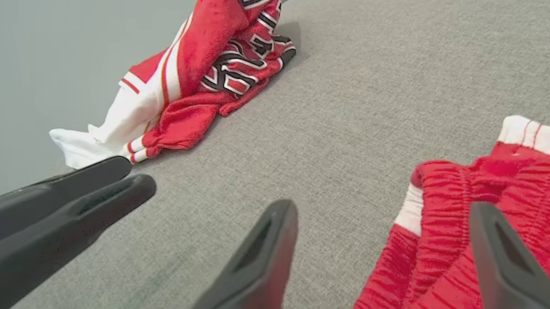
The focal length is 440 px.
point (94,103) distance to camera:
98.8 cm
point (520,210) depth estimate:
12.7 cm
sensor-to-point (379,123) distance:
25.5 cm
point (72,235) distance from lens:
16.9 cm
